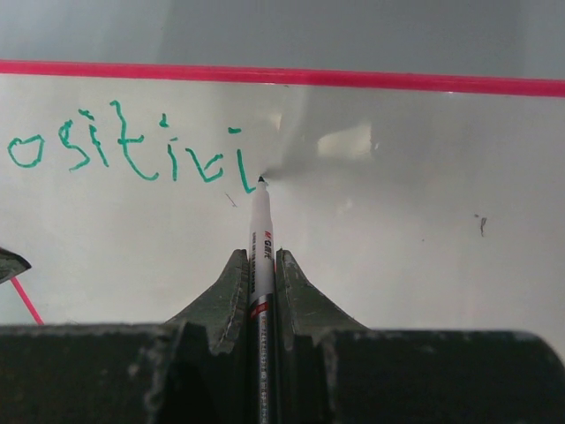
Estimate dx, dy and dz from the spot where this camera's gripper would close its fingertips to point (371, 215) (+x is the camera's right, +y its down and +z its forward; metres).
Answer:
(0.053, -0.016, 0.050)

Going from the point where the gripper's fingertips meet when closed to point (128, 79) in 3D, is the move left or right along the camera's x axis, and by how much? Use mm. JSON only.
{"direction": "left", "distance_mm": 64}

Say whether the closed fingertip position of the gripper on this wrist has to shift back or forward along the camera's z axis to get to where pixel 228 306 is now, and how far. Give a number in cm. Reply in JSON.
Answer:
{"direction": "back", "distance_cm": 6.2}

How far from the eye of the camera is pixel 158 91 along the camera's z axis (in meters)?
0.174

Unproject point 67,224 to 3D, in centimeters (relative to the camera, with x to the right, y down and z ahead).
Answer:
(-13.8, 0.8, 23.6)

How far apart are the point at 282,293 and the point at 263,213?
58 mm

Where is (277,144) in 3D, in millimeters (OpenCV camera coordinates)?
(-3, -32, 182)

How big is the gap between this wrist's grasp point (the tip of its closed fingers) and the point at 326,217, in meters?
0.063

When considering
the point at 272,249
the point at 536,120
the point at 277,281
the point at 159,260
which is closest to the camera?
the point at 277,281

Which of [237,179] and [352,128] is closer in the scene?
[352,128]

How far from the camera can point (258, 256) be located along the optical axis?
0.410ft

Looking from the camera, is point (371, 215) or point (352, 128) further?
point (371, 215)

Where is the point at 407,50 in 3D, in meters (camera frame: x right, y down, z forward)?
(0.133, -0.172, 0.411)

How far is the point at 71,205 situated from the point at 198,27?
30.2 centimetres

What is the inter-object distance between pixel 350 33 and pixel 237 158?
30.2 cm

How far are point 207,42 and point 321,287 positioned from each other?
1.089 feet

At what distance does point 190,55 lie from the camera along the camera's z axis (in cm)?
43.3

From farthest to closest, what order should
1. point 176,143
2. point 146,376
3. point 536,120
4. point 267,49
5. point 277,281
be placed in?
point 267,49, point 176,143, point 536,120, point 277,281, point 146,376

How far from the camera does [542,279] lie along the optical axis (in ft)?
0.684

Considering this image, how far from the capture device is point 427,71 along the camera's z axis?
1.330 feet

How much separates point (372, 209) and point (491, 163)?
2.23 inches

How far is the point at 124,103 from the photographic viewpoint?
0.180 meters

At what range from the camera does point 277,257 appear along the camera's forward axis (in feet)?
0.420

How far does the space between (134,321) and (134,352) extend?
29.0 cm

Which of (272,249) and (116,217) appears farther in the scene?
(116,217)

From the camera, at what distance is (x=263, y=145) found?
0.601 ft

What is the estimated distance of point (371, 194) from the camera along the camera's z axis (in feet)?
0.629
